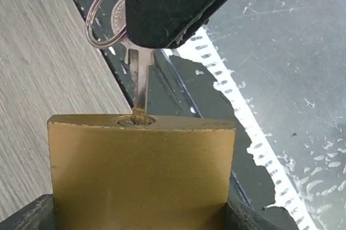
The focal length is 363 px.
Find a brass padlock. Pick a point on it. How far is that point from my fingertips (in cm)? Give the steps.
Where the fingertips would meet: at (136, 205), depth ≈ 14.9 cm
Brass padlock: at (141, 176), depth ≈ 12.8 cm
Forward = object depth - fingertip depth = 12.8 - 14.9 = -2.1 cm
Right of the fingertips ≈ 0.2 cm
Down from the fingertips ≈ -1.3 cm
Total distance = √(forward² + right² + down²) = √((-2.1)² + 0.2² + (-1.3)²) = 2.5 cm
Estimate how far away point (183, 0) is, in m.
0.097
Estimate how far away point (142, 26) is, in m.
0.105
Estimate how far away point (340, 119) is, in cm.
45.1
